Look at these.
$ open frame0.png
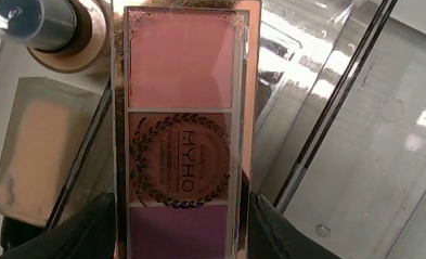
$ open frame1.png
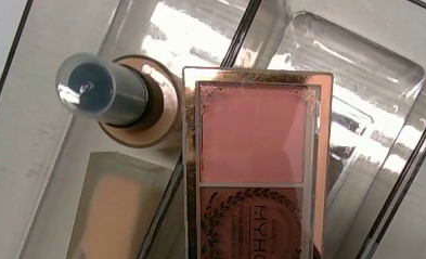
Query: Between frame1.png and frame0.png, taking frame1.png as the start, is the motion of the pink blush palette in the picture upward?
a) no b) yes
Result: b) yes
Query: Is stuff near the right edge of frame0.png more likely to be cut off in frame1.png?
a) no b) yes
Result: b) yes
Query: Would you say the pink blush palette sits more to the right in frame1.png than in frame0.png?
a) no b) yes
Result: b) yes
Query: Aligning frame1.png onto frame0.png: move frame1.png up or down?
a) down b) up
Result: b) up
